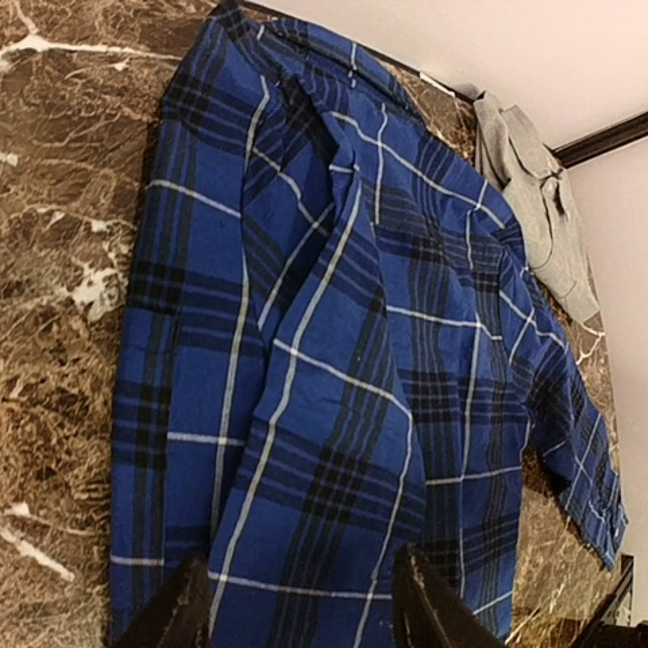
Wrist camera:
* **Euclidean distance to the plaid cloth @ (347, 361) from fingertips:** 18.3 centimetres.
